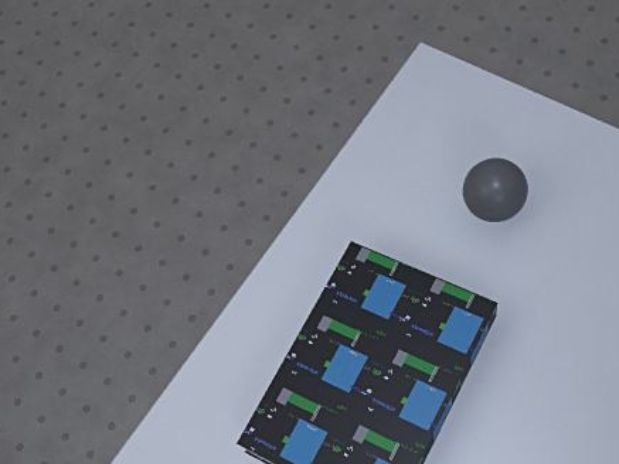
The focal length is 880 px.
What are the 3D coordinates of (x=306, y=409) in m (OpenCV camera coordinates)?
(-0.002, 0.145, 0.711)

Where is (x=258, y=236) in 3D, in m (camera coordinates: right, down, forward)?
(-0.095, 0.010, 1.658)

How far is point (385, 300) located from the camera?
74.4 centimetres

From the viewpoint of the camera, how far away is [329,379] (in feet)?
2.360

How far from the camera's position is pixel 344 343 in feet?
2.401

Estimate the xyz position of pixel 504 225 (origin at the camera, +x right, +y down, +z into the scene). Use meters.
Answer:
(0.176, -0.005, 0.794)

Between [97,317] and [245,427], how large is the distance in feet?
3.221

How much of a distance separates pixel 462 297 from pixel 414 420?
4.45 inches

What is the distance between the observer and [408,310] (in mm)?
737

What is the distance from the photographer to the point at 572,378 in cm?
72.1

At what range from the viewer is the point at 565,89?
170.4 cm

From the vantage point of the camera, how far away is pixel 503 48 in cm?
176.9

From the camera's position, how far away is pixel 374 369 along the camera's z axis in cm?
71.7

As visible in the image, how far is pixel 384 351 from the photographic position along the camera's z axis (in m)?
0.723
